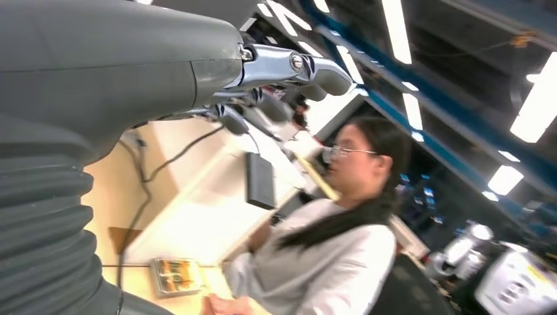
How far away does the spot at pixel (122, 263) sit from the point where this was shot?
about 382 mm

